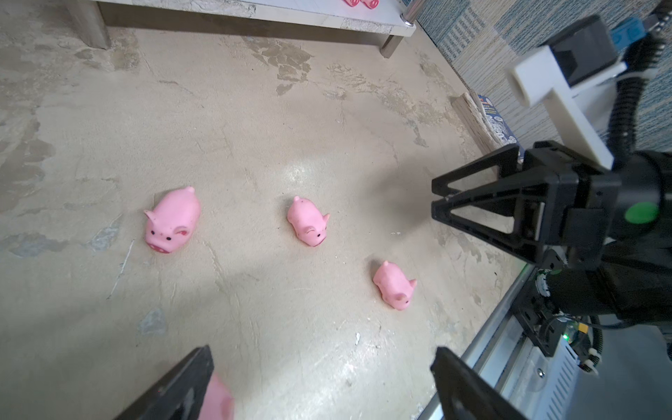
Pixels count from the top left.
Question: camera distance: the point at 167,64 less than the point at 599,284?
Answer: Yep

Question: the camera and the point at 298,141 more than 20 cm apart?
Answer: Yep

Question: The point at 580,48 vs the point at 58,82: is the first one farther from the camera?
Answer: Nope

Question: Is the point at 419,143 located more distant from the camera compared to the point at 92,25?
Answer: Yep

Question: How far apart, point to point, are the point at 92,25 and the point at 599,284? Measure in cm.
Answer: 62.8 cm

